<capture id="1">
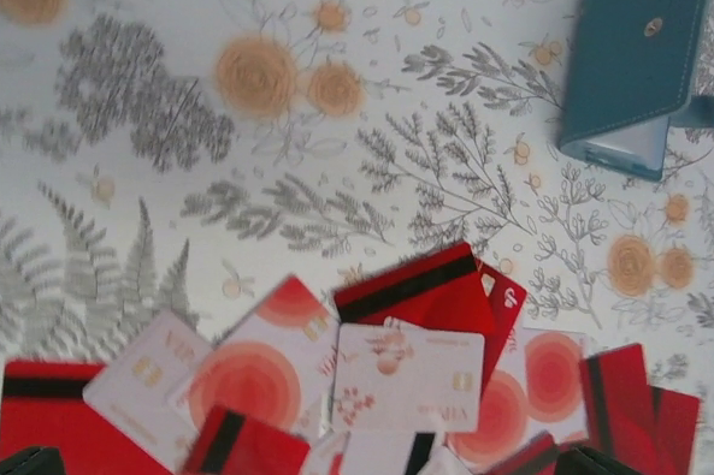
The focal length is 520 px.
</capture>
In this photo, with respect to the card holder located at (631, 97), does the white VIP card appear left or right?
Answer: left
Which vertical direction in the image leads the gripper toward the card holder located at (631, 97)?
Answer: up
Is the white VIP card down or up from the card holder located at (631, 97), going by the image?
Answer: down
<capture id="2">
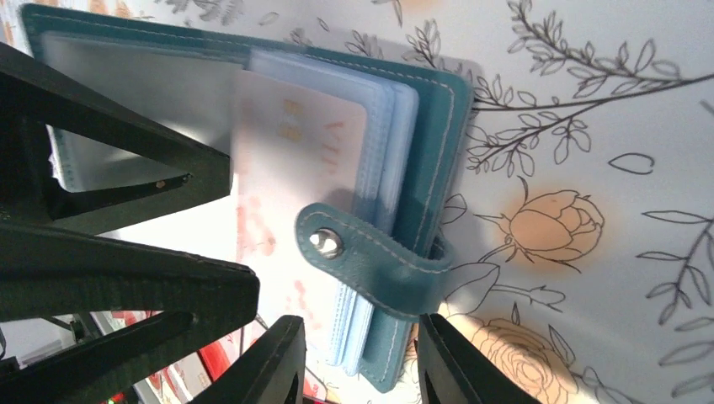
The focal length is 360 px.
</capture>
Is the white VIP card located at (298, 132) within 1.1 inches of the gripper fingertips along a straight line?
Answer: nope
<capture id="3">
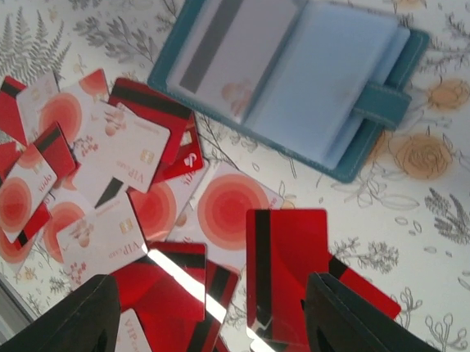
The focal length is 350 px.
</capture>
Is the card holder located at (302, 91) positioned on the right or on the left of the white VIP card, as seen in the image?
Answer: right
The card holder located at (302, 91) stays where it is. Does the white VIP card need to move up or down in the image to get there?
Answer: up
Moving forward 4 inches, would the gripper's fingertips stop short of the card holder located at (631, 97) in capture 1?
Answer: yep
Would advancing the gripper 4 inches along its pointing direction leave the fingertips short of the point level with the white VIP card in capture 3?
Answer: yep
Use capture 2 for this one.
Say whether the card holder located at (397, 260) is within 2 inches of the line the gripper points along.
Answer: yep
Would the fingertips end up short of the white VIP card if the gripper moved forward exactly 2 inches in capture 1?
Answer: yep
